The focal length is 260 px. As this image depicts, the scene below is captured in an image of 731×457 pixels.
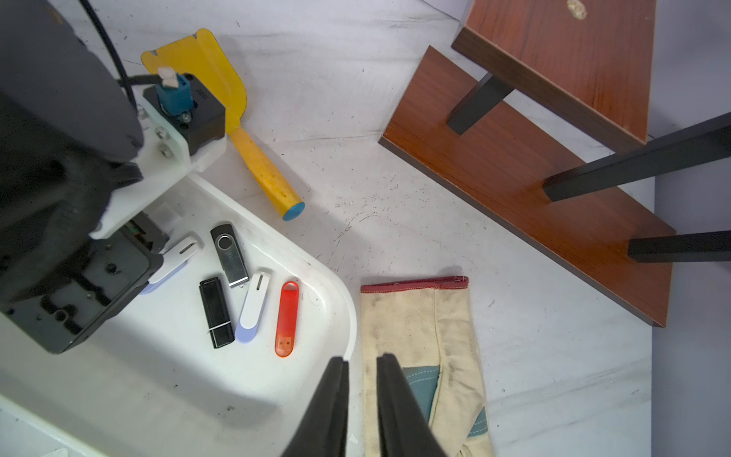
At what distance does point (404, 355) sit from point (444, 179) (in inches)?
7.56

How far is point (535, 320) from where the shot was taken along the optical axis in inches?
12.76

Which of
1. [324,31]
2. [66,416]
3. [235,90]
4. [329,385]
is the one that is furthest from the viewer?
[324,31]

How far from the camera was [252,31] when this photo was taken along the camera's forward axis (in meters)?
0.298

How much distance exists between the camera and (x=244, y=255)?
251 mm

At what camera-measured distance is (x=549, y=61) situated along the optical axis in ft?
0.560

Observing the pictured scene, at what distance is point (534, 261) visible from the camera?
0.340 meters

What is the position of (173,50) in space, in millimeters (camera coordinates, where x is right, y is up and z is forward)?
(-185, 160, 251)

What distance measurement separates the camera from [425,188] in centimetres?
31.8

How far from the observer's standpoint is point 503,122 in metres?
0.345

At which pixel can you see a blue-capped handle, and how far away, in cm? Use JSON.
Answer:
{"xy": [265, 174], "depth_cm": 24.6}

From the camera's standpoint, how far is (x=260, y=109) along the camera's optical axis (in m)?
0.284

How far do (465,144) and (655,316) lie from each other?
0.348m

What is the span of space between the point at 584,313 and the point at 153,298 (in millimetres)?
504

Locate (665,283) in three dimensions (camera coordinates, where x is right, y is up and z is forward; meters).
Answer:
(0.437, -0.079, 0.367)

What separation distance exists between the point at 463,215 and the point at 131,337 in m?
0.358

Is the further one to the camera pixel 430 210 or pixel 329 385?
pixel 430 210

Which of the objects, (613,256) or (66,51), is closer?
(66,51)
